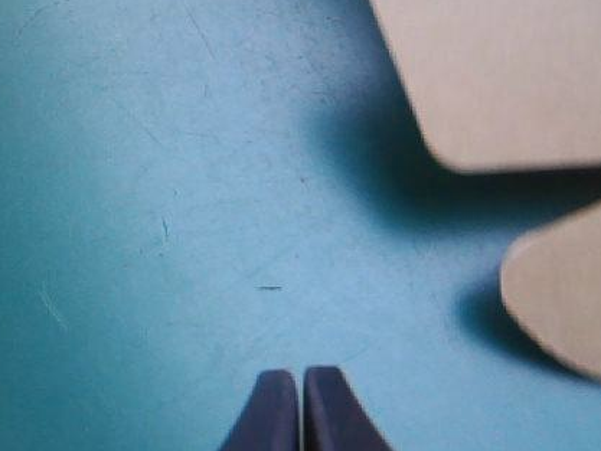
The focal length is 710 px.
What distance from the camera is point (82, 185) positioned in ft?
1.011

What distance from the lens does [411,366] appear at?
0.293 m

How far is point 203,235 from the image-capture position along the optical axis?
0.305m

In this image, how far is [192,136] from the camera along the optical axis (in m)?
0.322

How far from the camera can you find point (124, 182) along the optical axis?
0.310 metres

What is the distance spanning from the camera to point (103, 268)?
0.295m

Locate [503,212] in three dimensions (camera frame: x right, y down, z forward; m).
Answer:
(0.091, -0.006, 0.323)

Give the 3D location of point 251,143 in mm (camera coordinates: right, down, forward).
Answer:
(-22, -37, 324)

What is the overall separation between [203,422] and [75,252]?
0.089m

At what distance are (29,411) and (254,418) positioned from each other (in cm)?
20.5

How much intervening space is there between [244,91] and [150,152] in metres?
0.053

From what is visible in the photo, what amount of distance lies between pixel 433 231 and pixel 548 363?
0.239 feet

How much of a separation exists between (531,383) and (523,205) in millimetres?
81

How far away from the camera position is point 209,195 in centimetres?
31.2

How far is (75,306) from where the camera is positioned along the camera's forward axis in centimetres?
28.8

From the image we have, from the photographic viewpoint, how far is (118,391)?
278 mm

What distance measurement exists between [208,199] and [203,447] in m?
0.104

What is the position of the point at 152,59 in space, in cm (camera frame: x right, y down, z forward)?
(-7.0, -7.8, 33.5)
